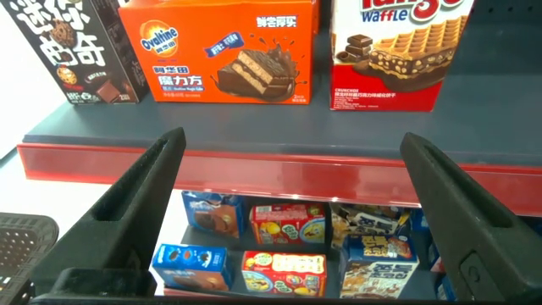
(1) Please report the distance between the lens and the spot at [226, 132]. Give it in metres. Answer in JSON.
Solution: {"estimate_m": 0.264}
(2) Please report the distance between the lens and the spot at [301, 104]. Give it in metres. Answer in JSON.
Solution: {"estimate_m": 0.283}
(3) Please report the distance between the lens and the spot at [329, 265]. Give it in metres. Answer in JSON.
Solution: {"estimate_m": 0.556}
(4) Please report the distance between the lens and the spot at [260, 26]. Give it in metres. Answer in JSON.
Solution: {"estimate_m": 0.235}
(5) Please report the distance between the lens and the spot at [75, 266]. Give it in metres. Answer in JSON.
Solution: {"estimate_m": 0.064}
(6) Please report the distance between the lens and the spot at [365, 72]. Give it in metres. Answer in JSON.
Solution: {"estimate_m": 0.245}
